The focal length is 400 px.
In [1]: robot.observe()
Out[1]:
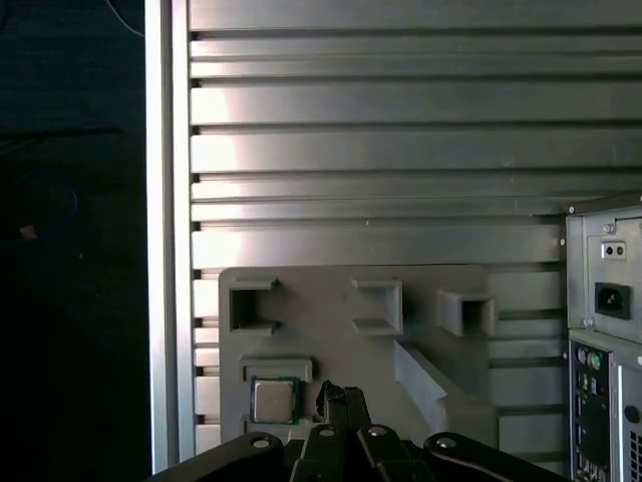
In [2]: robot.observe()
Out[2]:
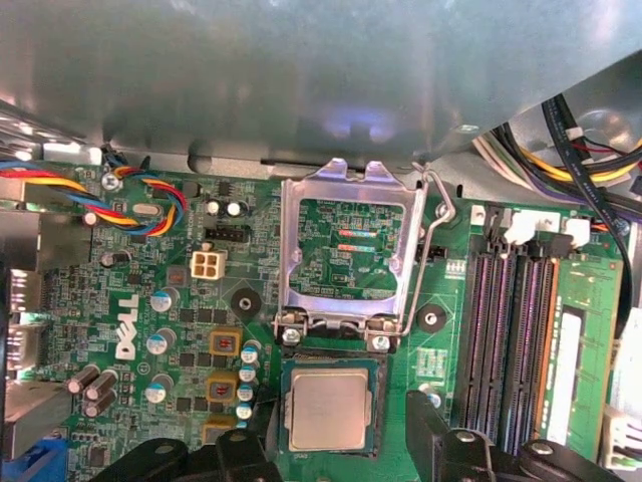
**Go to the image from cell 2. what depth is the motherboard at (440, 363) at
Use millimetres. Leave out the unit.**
165

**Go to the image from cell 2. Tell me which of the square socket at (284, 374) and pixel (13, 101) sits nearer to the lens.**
pixel (13, 101)

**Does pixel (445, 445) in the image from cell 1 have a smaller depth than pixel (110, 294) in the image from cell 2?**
yes

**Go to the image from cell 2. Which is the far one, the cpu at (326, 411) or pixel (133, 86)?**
cpu at (326, 411)

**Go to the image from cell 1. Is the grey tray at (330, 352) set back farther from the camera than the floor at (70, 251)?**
no

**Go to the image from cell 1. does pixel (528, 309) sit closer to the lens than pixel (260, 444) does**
no

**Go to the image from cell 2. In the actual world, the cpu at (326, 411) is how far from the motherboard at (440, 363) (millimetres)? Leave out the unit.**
52

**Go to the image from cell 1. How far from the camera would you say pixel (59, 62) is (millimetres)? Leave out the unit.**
1194

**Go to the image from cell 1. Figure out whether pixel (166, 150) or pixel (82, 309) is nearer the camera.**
pixel (166, 150)

